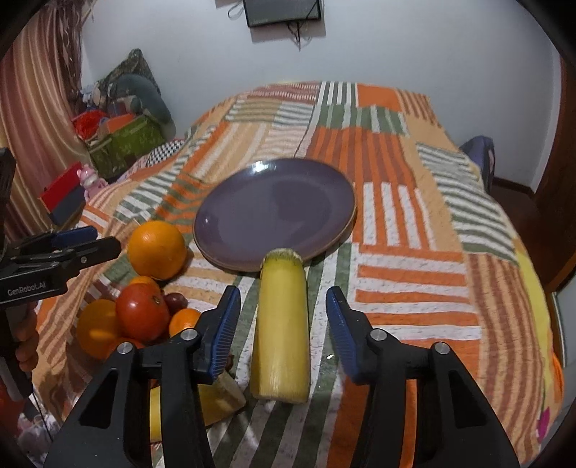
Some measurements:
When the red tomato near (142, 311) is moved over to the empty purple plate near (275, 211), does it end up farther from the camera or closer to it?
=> farther
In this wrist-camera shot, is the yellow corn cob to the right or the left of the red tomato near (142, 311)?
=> right
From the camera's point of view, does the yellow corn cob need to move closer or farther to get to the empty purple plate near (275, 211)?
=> farther
